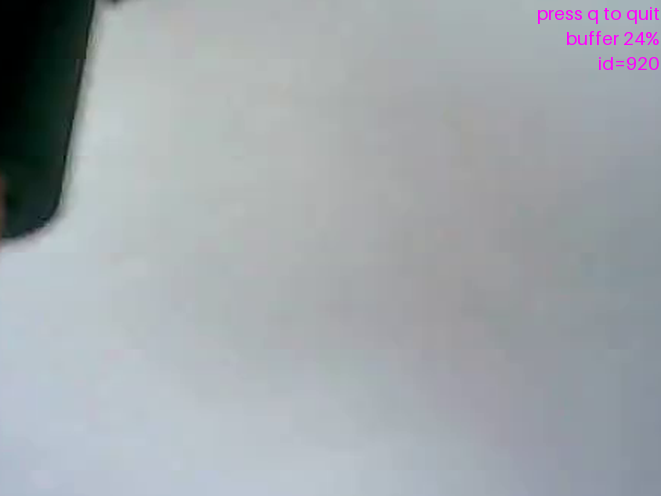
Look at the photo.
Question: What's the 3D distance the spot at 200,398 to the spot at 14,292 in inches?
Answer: about 2.9 in

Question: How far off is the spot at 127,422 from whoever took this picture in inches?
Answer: about 8.3 in

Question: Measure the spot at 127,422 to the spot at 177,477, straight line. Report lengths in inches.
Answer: about 0.9 in

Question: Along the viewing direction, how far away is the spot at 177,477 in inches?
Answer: about 8.0 in

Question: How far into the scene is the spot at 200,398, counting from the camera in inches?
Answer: about 8.7 in

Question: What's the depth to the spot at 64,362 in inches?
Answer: about 8.6 in

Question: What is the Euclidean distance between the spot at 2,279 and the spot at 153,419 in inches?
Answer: about 2.9 in

